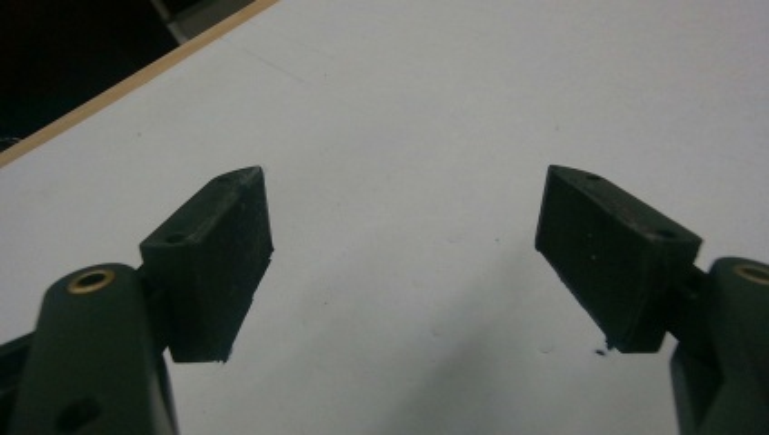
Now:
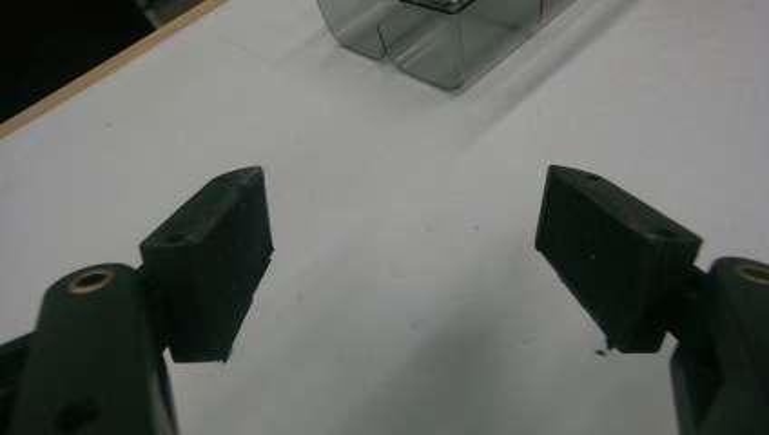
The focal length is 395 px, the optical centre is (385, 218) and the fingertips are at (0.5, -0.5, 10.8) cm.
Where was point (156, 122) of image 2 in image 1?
[185, 132]
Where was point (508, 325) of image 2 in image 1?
[528, 334]
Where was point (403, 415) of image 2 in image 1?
[424, 420]
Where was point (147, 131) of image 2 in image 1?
[176, 141]
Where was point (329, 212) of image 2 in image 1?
[350, 222]
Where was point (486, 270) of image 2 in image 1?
[508, 281]
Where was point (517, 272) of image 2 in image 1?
[538, 283]
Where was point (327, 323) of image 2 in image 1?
[349, 329]
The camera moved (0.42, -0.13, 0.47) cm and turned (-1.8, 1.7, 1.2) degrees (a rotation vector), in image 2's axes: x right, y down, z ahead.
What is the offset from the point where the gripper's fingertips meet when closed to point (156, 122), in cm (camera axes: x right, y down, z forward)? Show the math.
Same point in image 1: (185, 132)
Lens distortion: small, but the shift is too small to rely on once the turn is undone
Depth ≈ 26.7 cm
Right of the camera ≈ -15.6 cm
Down from the camera ≈ -6.6 cm
From the fingertips = (right, down, depth) − fingertips = (-15.6, -6.6, 26.7) − (0.5, -0.5, 10.8) = (-16.1, -6.1, 15.9) cm
Would the fingertips close on that exact spot? no
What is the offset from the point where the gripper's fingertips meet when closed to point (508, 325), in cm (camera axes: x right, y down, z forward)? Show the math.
Same point in image 1: (528, 334)
Lens distortion: small
Without the rotation = (528, 334) rotated by (1.8, -1.7, -1.2) degrees = (516, 317)
Parallax in x = 516 − 508 = 8 px, too small to triangulate
Depth ≈ 12.9 cm
Right of the camera = (x − centre x) × depth ÷ focal length = (508 − 385) × 12.9 ÷ 395 = 4.0 cm
Down from the camera = (y − centre y) × depth ÷ focal length = (325 − 218) × 12.9 ÷ 395 = 3.5 cm
From the fingertips = (right, down, depth) − fingertips = (4.0, 3.5, 12.9) − (0.5, -0.5, 10.8) = (3.5, 4.0, 2.1) cm
Would the fingertips close on that exact spot? no
